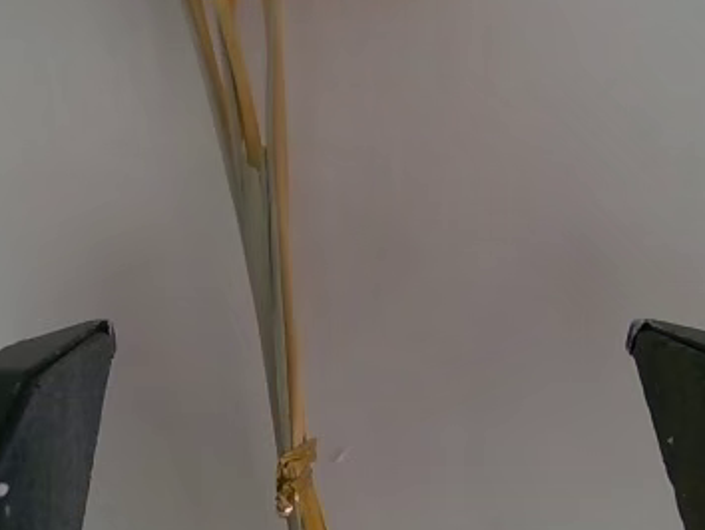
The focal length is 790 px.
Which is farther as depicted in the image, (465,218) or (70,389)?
(465,218)

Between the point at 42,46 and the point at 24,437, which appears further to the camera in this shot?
the point at 42,46

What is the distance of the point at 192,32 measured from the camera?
0.14m

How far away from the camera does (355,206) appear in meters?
0.14

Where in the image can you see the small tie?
[293, 483]

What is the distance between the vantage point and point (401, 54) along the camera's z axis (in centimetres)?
14.6

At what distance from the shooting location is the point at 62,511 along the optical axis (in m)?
0.08

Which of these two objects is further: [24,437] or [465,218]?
[465,218]

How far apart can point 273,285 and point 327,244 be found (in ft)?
0.04

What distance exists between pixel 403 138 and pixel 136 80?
0.158 ft

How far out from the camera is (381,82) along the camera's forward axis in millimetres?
144

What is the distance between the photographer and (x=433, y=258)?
0.458 feet

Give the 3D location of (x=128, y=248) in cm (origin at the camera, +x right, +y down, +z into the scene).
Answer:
(-3.7, -0.3, 12.9)

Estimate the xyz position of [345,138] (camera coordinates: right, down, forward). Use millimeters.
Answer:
(-1, -22, 141)

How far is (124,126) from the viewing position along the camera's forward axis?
13.4 centimetres

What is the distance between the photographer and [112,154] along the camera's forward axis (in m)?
0.13

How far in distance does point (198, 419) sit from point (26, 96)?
6.4 centimetres
